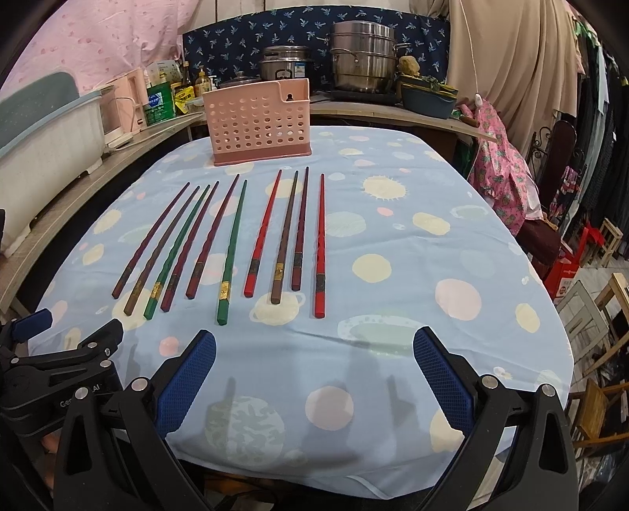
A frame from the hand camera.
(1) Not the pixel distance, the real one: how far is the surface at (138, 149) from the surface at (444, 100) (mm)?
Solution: 965 mm
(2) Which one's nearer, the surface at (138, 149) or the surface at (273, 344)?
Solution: the surface at (273, 344)
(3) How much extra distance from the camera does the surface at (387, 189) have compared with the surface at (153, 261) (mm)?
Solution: 89 mm
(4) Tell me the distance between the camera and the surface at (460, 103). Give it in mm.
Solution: 888 mm
